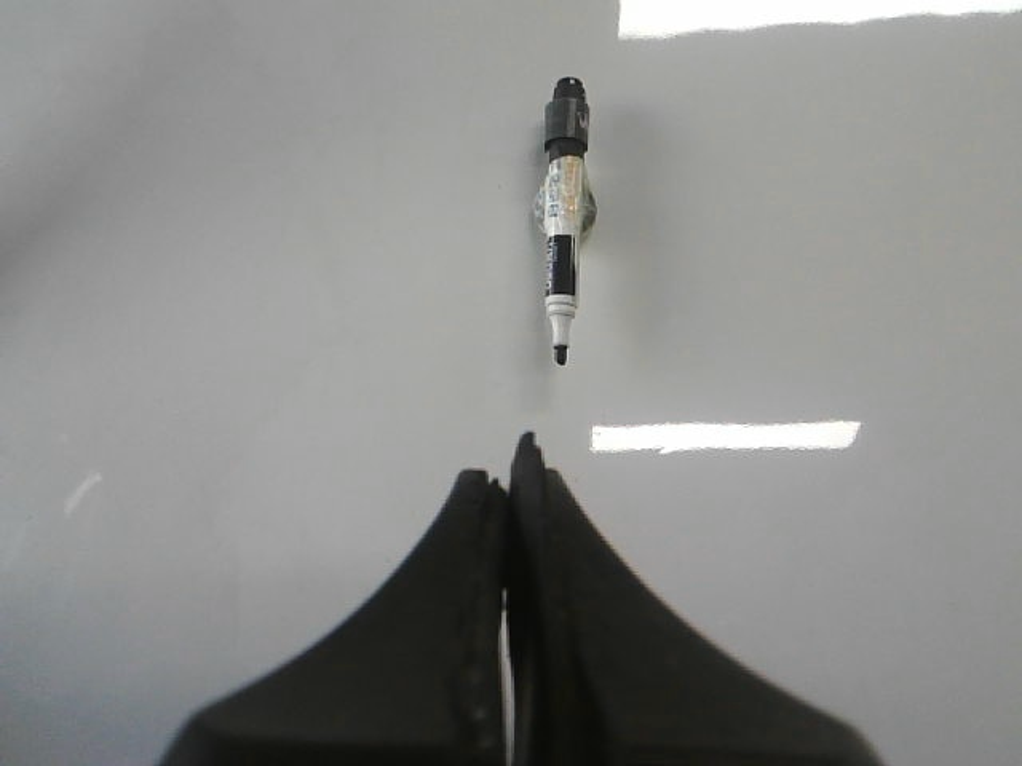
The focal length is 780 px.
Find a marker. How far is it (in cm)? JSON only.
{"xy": [566, 206], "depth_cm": 34.9}
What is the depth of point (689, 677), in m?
0.067
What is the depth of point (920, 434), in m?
0.352
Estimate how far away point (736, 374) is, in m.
0.361
